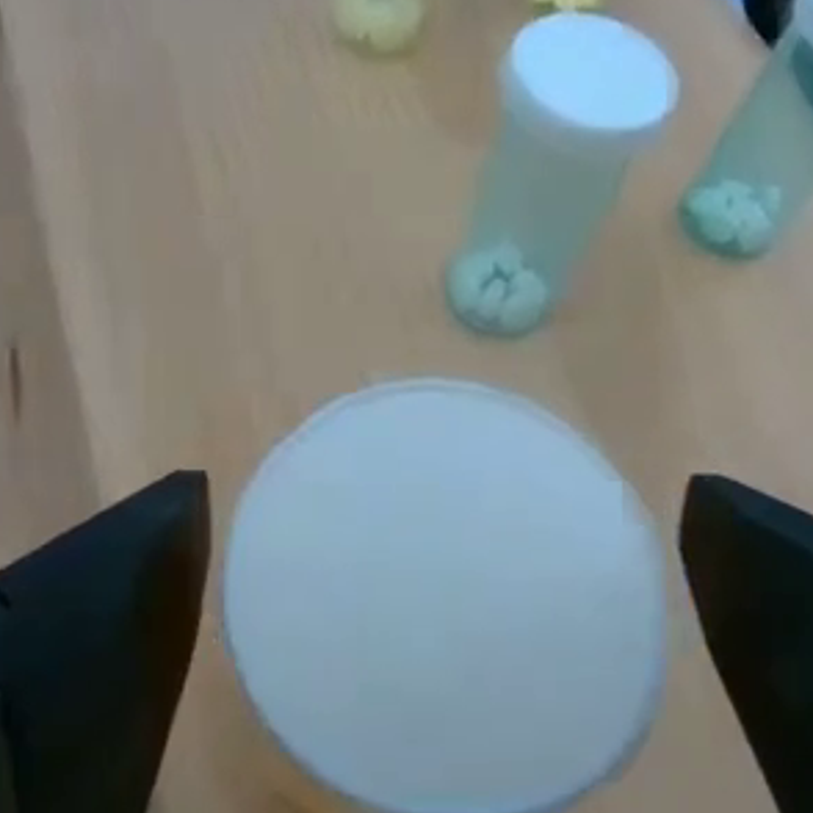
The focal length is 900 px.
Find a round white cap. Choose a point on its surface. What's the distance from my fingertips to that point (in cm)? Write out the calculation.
Where the fingertips would meet: at (447, 523), depth ≈ 11.0 cm
Round white cap: at (446, 593), depth ≈ 9.0 cm
Ahead = object depth - fingertip depth = 9.0 - 11.0 = -2.0 cm
Right of the fingertips ≈ -0.2 cm
Down from the fingertips ≈ 0.4 cm
Straight-line distance = sqrt(ahead^2 + right^2 + down^2) = sqrt((-2.0)^2 + (-0.2)^2 + 0.4^2) = 2.0 cm
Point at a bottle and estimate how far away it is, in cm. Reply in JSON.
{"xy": [587, 78], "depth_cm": 13.6}
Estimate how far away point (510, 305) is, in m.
0.177
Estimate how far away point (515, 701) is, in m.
0.085
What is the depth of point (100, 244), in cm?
18.5
